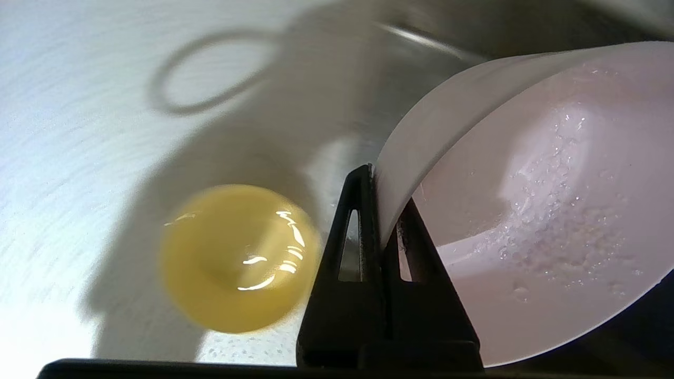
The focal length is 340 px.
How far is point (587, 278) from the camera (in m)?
0.159
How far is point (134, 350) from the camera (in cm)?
30.5
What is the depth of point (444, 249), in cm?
17.7
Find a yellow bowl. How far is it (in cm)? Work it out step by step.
Location: (236, 258)
Edge pixels: (184, 313), (293, 203)
Size in the image = √((293 - 184)² + (313 - 203)²) = 155 px
True size ≈ 12.8 cm
Depth = focal length · true size / size in the image = 340 · 12.8 / 155 = 28.1 cm
